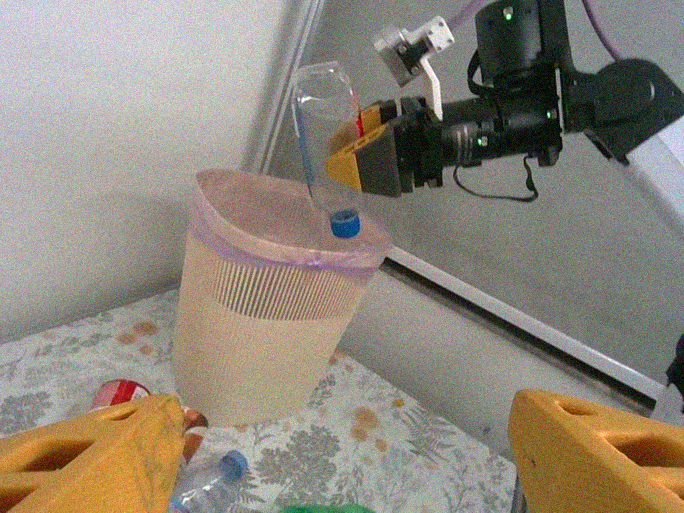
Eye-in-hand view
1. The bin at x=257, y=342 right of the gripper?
No
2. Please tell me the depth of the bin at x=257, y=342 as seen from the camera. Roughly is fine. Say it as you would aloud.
Twenty inches
